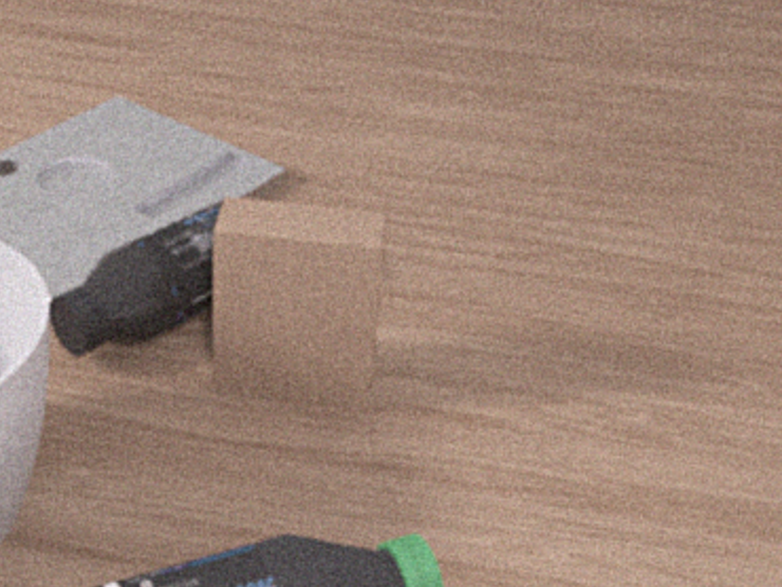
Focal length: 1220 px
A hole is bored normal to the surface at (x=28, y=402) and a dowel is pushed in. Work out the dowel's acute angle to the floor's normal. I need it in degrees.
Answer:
84
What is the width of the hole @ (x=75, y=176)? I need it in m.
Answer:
0.044
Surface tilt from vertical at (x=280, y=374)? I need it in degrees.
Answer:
0
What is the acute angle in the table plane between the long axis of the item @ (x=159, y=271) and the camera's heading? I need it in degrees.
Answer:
39
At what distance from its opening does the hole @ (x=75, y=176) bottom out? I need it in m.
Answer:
0.003
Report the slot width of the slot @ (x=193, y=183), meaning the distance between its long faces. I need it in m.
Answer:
0.016
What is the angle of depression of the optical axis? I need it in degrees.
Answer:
36
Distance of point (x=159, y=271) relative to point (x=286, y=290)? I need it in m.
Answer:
0.074
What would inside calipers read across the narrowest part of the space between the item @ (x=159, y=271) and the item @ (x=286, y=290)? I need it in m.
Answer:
0.019
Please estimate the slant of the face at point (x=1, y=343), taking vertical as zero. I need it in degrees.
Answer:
10
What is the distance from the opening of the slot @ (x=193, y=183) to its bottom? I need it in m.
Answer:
0.005
